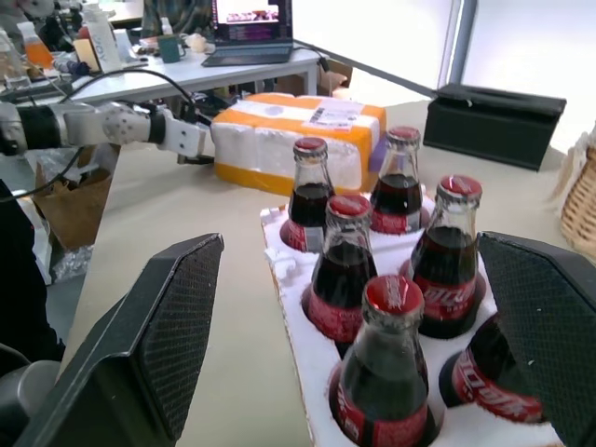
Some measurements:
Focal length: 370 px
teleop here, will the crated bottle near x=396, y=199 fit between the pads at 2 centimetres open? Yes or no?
No.
